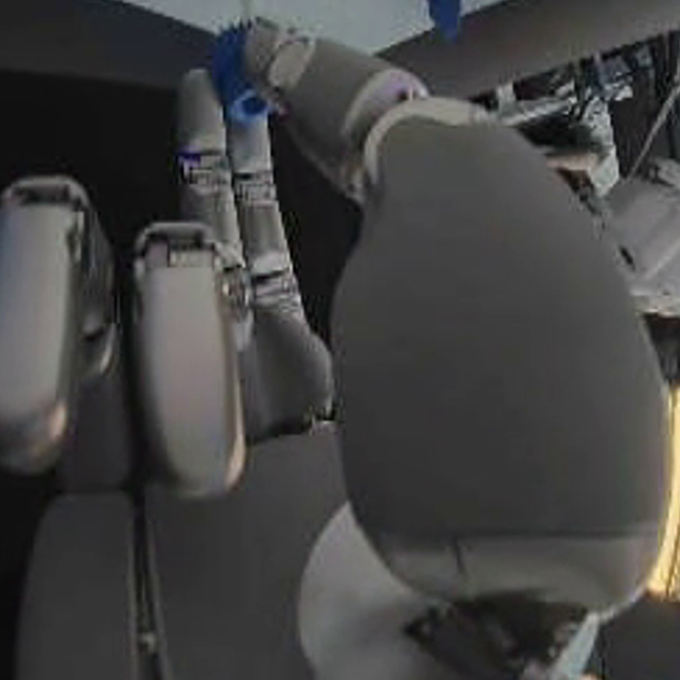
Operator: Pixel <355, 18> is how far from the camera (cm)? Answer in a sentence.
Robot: Pixel <355, 18> sits 19.3 cm from the camera.
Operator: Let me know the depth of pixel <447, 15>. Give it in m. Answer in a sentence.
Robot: The distance between the lens and pixel <447, 15> is 0.176 m.
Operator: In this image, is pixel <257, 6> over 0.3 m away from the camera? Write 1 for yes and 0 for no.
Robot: 0
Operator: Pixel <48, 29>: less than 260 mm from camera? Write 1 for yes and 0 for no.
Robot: 1
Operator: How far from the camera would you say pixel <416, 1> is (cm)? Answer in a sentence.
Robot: The distance from the camera to pixel <416, 1> is 18.8 cm.
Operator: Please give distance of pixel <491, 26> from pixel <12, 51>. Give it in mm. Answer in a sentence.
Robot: Measured point to point, pixel <491, 26> and pixel <12, 51> are 348 mm apart.
